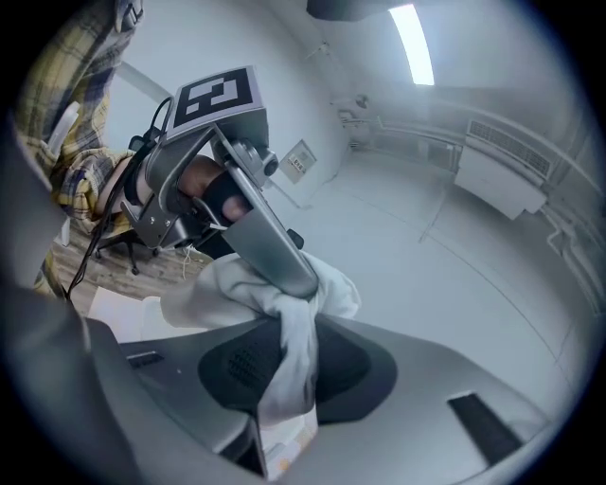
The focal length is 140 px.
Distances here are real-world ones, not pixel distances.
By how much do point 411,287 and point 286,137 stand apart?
7.493 feet

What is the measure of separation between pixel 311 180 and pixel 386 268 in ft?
5.55

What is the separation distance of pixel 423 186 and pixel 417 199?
0.23 meters

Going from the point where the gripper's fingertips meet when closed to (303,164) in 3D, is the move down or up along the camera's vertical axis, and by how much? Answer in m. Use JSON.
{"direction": "up", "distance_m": 1.195}

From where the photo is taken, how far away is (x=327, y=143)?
1.94 metres

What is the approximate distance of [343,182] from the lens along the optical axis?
215.9 centimetres

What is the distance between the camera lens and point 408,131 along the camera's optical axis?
1234 millimetres

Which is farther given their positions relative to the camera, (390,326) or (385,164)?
(385,164)

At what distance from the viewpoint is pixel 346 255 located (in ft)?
5.67

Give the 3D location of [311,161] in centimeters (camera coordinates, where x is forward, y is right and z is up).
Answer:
(199.8, 13.3, 121.6)

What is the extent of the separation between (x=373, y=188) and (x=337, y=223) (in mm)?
721

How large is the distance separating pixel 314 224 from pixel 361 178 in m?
1.02

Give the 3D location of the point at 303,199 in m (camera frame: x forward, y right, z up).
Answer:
(2.314, 0.004, 0.701)

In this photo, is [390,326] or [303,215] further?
[303,215]

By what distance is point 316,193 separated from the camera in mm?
2371

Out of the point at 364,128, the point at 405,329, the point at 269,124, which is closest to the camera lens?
the point at 405,329

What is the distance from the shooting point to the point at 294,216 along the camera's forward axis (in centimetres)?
244.1

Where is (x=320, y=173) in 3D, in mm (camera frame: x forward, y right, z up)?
(2205, 284, 1114)

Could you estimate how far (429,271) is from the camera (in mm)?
1170

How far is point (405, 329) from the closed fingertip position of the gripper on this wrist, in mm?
1641

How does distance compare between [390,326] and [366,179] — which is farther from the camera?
[366,179]

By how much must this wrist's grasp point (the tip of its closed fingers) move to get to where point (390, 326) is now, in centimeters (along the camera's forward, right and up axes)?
(108.0, 89.1, -80.7)

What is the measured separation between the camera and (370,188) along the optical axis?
1.86 meters

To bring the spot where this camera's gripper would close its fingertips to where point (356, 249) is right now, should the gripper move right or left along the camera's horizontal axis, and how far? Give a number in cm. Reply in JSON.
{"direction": "right", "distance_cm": 66.1}

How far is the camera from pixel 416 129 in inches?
44.86

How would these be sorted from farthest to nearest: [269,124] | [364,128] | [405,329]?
[364,128] > [269,124] > [405,329]

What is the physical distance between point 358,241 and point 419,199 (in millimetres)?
959
